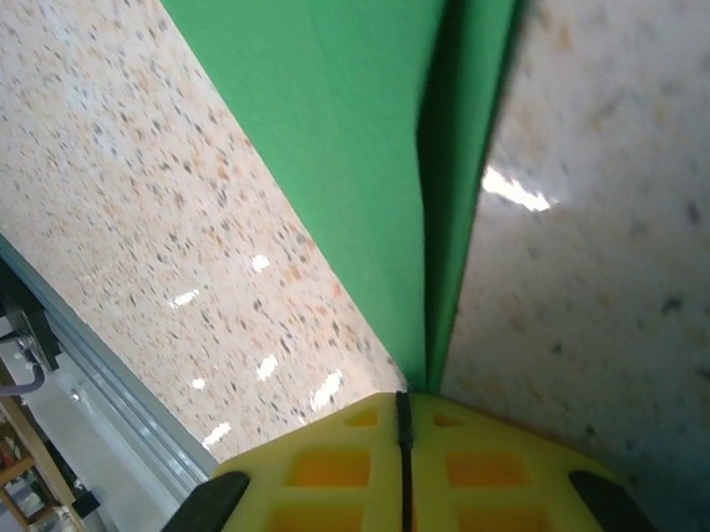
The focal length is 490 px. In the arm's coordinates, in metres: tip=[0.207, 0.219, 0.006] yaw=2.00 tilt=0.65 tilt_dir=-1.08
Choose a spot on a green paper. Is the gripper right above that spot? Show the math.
Green paper: at (335, 97)
Spot straight below the gripper: (412, 413)
Gap right in the image ~ -0.015 m
Gap up in the image ~ 0.059 m
Image right, in the arm's axes = (cos(yaw), sin(yaw)) = (cos(2.00), sin(2.00)) = (-0.416, 0.909)
Image up, in the arm's axes = (-sin(yaw), cos(yaw)) = (-0.909, -0.416)
Move = gap right * image right + gap up * image up = -0.015 * (-0.416, 0.909) + 0.059 * (-0.909, -0.416) = (-0.047, -0.038) m
New position = tip + move = (0.207, 0.219) + (-0.047, -0.038) = (0.160, 0.181) m
Distance to move = sqrt((-0.047)**2 + (-0.038)**2) = 0.060 m
Lined up (within 0.02 m)? 0.060 >= 0.02, so no
